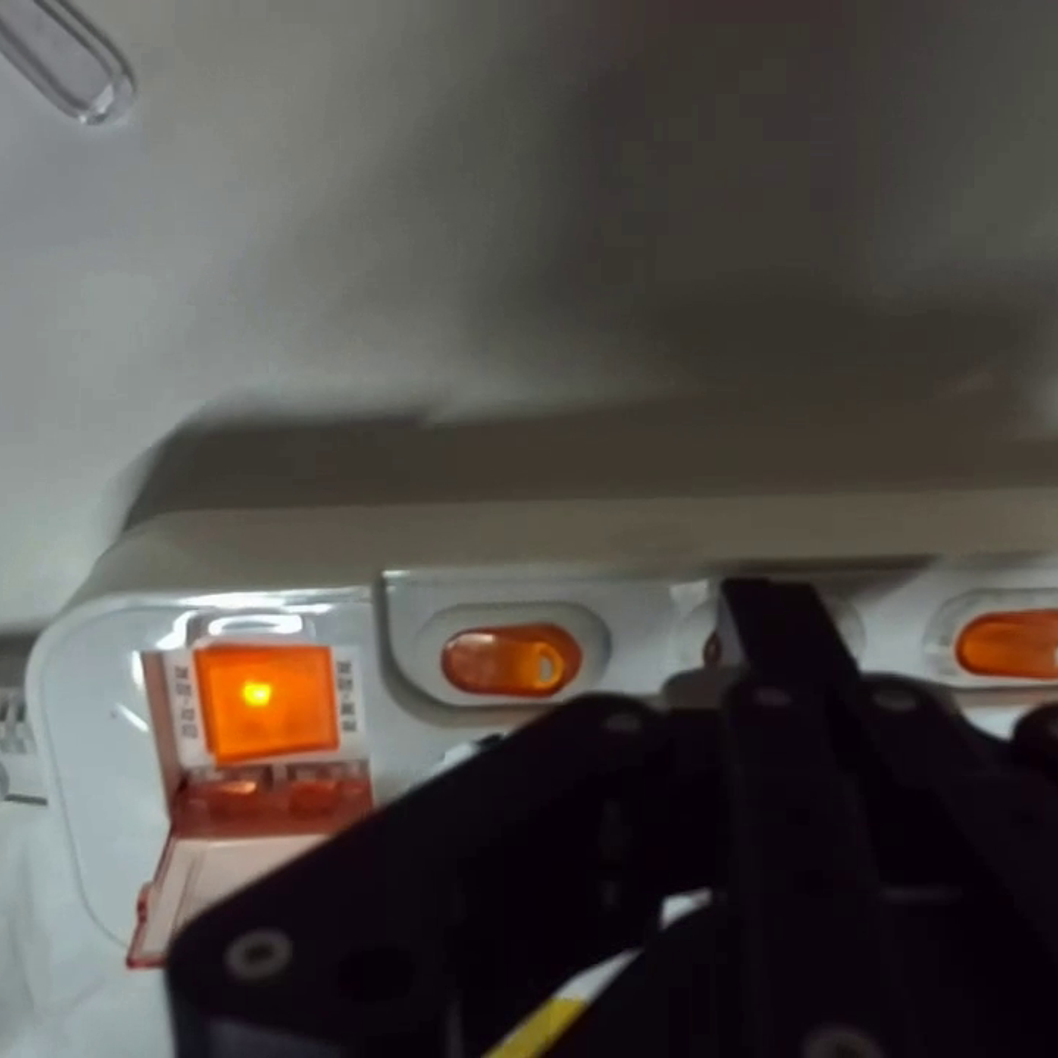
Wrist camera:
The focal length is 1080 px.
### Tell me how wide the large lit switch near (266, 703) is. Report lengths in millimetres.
21

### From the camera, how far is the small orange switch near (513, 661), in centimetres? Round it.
17

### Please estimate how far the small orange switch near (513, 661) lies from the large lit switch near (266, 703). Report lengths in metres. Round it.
0.04

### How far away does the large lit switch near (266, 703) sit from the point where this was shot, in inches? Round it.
7

